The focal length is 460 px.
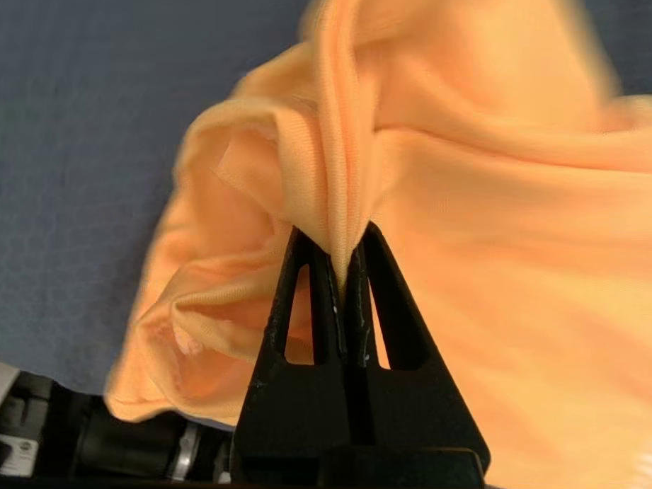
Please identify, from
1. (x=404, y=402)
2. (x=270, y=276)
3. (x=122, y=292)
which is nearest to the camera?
(x=404, y=402)

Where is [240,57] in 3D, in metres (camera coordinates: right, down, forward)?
(-0.030, -0.065, 0.156)

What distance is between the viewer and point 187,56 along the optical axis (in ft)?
0.505

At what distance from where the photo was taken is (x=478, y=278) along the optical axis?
15.7cm

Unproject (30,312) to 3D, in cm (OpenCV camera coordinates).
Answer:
(-12.1, 2.8, 17.8)

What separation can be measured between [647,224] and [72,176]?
194 millimetres

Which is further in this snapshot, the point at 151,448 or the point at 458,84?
the point at 151,448

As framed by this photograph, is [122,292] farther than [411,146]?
Yes

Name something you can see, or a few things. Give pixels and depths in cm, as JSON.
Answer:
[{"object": "garment", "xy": [547, 268], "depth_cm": 15.5}]

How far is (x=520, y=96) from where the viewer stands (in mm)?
141

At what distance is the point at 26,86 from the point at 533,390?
0.204m

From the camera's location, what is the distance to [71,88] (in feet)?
0.495

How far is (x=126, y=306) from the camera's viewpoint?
18.0cm

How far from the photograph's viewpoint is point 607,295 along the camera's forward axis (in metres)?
0.158

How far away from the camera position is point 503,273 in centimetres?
15.6

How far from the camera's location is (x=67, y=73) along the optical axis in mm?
149

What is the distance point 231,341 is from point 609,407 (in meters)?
0.137

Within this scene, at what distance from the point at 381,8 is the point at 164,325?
118mm
